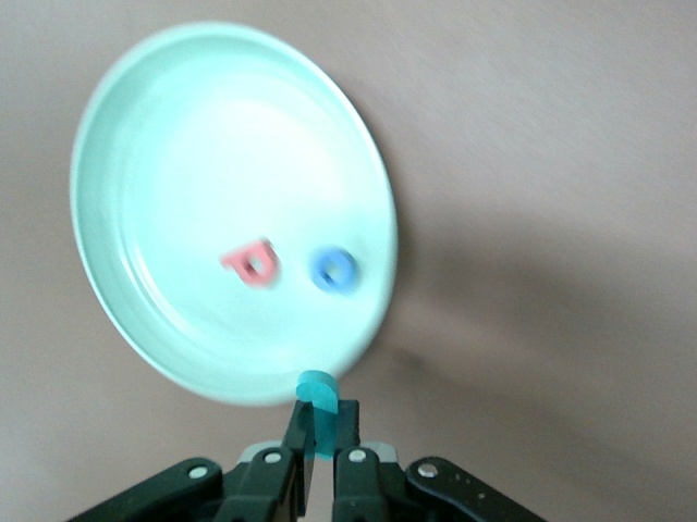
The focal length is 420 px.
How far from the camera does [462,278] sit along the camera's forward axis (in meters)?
0.210

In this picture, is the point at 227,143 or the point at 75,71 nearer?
the point at 227,143

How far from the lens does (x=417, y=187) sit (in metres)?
0.208

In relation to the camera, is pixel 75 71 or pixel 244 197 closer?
pixel 244 197

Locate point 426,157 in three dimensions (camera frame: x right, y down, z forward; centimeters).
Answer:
(3.6, -5.2, 20.3)

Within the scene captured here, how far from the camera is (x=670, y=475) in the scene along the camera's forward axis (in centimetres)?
19.9

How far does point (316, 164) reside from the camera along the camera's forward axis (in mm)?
215

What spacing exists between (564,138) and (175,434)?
304 mm

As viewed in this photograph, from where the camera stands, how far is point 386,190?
18.9 cm

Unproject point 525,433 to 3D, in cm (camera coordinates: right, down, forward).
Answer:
(9.0, 8.7, 21.7)

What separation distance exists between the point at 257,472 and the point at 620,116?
19.2 centimetres

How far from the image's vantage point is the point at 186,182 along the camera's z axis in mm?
243

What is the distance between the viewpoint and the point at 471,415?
22.5 cm

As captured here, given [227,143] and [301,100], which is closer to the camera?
[301,100]

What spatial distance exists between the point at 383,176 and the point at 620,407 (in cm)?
15.7

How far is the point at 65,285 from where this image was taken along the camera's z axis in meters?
0.302

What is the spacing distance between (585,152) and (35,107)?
33.0 cm
